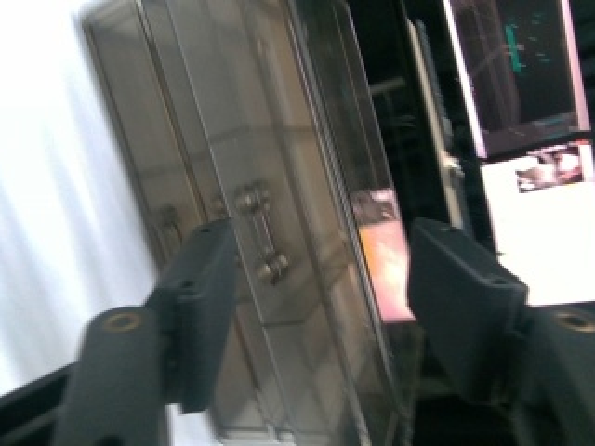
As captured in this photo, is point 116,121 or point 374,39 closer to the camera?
point 116,121

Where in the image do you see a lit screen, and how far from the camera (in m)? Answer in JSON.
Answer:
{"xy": [536, 75], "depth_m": 1.358}

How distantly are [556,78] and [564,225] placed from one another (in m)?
0.510

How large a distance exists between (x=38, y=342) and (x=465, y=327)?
0.147m

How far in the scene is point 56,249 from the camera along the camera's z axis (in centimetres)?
15.9

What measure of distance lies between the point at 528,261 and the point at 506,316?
5.495 ft

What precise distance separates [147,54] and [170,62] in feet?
0.041

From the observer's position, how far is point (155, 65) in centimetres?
18.4

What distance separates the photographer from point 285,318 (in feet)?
0.608

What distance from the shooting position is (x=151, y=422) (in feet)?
0.154

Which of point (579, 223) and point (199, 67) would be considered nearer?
point (199, 67)

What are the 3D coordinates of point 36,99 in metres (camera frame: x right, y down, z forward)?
(-0.108, -0.051, 0.163)

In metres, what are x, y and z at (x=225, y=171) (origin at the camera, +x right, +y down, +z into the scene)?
(-0.032, -0.023, 0.182)

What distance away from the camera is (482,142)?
1.452m

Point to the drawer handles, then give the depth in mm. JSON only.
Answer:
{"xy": [264, 238], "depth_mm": 180}

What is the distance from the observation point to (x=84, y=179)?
17.7 cm

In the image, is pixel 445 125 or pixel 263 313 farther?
pixel 445 125

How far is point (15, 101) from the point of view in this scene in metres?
0.156

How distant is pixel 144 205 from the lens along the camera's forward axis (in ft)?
0.665
